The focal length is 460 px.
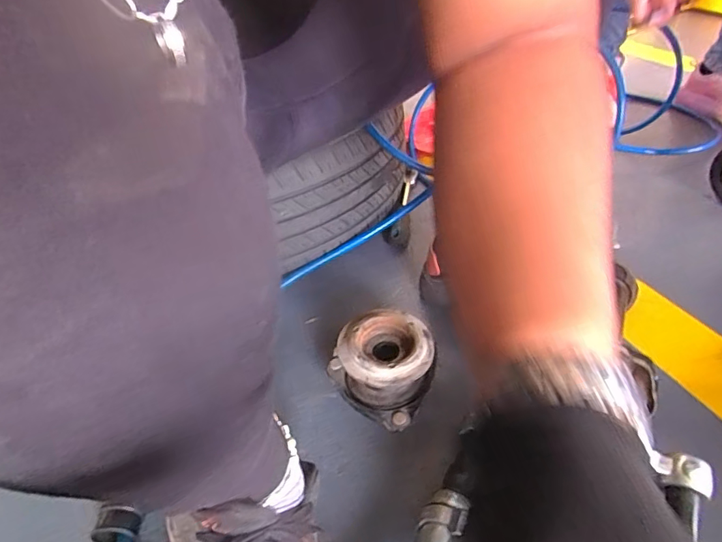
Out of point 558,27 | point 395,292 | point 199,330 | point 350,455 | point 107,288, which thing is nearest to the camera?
point 107,288

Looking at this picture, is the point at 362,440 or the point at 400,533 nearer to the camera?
the point at 400,533

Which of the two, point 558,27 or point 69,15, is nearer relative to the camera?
point 69,15

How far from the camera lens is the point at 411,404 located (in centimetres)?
48.0

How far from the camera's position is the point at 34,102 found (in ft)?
0.342

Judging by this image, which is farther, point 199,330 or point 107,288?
point 199,330

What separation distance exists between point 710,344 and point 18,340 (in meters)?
0.667

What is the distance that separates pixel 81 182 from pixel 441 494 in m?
0.380

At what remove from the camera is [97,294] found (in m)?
0.133

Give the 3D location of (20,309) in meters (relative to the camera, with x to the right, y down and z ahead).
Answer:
(-0.081, 0.009, 0.122)

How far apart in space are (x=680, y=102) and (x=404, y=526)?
45.36 inches

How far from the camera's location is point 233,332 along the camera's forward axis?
0.198 m

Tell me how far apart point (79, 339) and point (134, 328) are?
0.016m

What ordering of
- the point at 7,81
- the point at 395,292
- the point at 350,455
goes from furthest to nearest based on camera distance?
the point at 395,292
the point at 350,455
the point at 7,81

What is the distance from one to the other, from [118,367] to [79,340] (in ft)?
0.064

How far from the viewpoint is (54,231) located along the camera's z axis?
0.117 m

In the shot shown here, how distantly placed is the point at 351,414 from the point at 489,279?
375 mm

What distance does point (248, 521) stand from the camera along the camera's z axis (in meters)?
0.335

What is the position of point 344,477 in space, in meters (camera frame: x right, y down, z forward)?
(-0.013, 0.208, 0.466)

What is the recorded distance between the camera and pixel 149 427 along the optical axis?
18.4 cm

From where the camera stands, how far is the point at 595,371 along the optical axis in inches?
6.09

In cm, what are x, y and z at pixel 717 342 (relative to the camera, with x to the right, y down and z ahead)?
(44.4, 8.9, 52.2)

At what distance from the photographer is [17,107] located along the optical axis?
102mm
